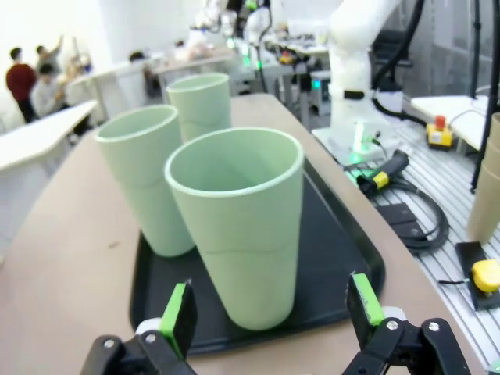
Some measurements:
In the wrist camera's frame, what's the left/right, up/down and forward/back translation from the black tray at (337, 249) to the cup at (235, 180)? In cm, please. Use signs: + is right and up and forward. Answer in JSON. Answer: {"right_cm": -11.1, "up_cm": 7.4, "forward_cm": -8.3}
Does the cup measure narrower than 3cm? Answer in JSON. Answer: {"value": false}
